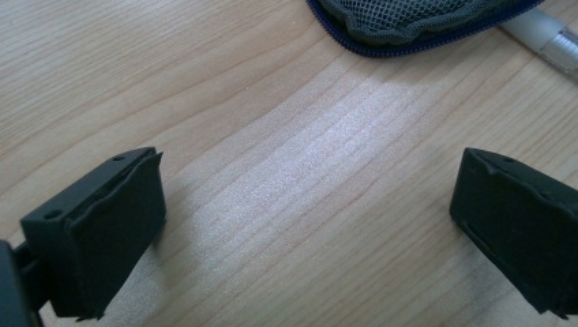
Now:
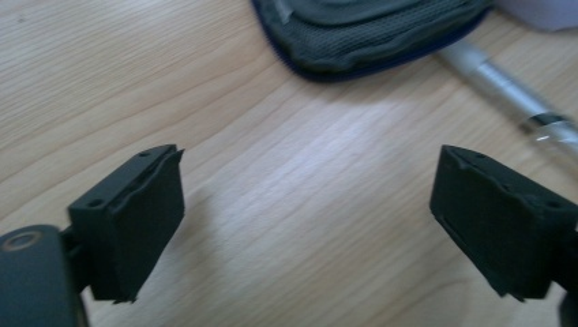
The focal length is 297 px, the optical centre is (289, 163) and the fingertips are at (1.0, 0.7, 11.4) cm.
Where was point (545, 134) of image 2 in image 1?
out of view
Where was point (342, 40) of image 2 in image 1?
[406, 7]
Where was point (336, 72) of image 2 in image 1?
[396, 45]
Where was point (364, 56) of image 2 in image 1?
[431, 26]
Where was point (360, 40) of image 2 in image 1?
[426, 7]
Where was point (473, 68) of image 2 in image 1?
[548, 39]
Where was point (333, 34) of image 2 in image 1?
[395, 2]
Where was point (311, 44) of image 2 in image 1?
[369, 13]
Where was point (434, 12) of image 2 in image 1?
out of view
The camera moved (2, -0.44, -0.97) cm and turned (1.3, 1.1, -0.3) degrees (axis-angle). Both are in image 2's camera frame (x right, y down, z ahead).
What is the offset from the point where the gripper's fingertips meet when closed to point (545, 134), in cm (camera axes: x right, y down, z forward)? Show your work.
Same point in image 1: out of view, so can't triangulate
Estimated depth ≈ 12.1 cm
Right of the camera ≈ 10.6 cm
Down from the camera ≈ -1.2 cm
Offset = (right, down, depth) - fingertips = (10.6, -1.2, 12.1) - (1.0, 0.7, 11.4) = (9.6, -1.9, 0.7) cm
Would closing now pinch that exact spot? no
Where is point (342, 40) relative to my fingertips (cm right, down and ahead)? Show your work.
Same point in image 1: (406, 7)
Lens distortion: small
With the camera's turn undone = (406, 7) rotated by (-1.3, -1.1, 0.3) degrees = (399, 17)
Parallax in x = 399 - 342 = 57 px
Pixels from centre = 399 - 289 = 110 px
Depth = (focal length × move right - pixels from centre × move ahead) / parallax = (297 × 2 - 110 × (-0.97)) / 57 = (594 - (-106.7)) / 57 = 700.7 / 57 = 12.3 cm
Right of the camera = (x - centre x) × depth / focal length = (342 - 289) × 12.3 / 297 = 2.2 cm
Down from the camera = (y - centre y) × depth / focal length = (40 - 163) × 12.3 / 297 = -5.1 cm
Offset = (right, down, depth) - fingertips = (2.2, -5.1, 12.3) - (1.0, 0.7, 11.4) = (1.2, -5.8, 0.9) cm
Would closing now pinch that exact spot? no
